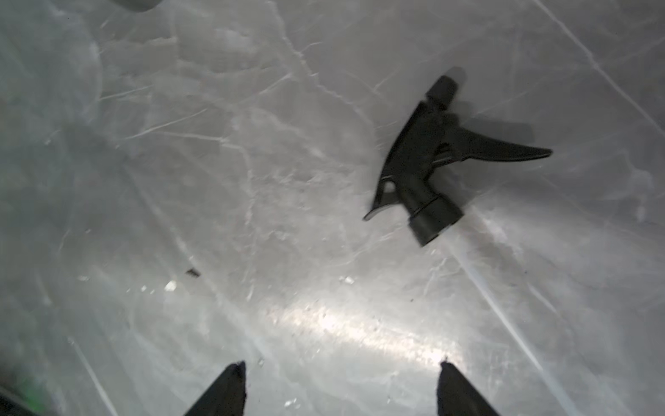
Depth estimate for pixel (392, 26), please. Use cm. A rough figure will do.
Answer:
19
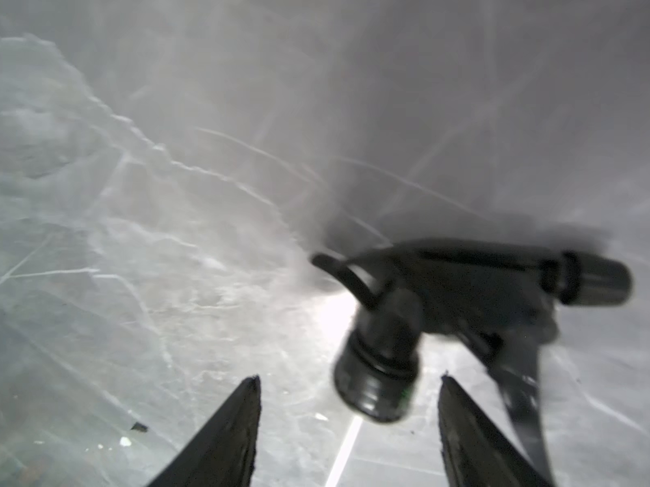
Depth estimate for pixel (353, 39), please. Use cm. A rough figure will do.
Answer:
9
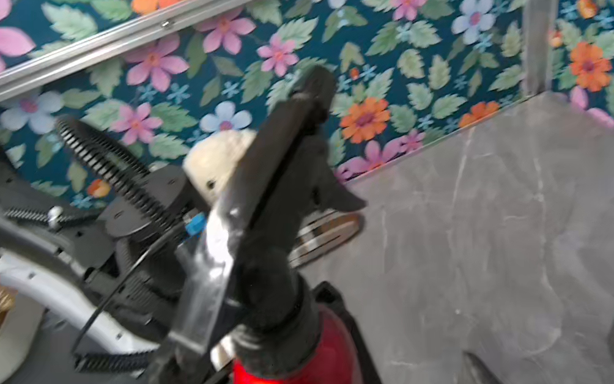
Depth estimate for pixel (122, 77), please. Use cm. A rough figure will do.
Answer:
61
